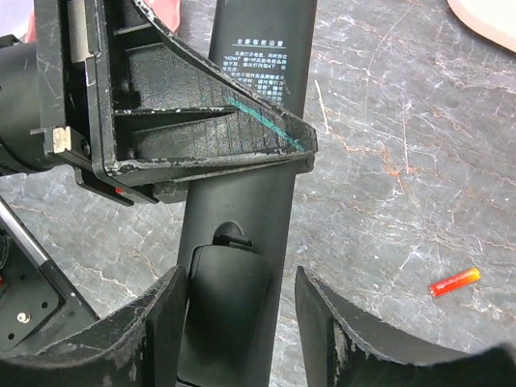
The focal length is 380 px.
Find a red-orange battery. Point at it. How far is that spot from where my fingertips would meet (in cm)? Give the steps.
Where the fingertips would meet: pixel (238, 277), depth ≈ 14.9 cm
Red-orange battery: pixel (471, 276), depth ≈ 31.9 cm
Ahead = object depth - fingertip depth = 31.9 - 14.9 = 17.0 cm
Right of the fingertips ≈ 19.5 cm
Down from the fingertips ≈ 2.0 cm
Total distance = √(ahead² + right² + down²) = √(17.0² + 19.5² + 2.0²) = 25.9 cm
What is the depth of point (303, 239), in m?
0.36
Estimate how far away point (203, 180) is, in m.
0.16
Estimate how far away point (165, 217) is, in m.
0.38
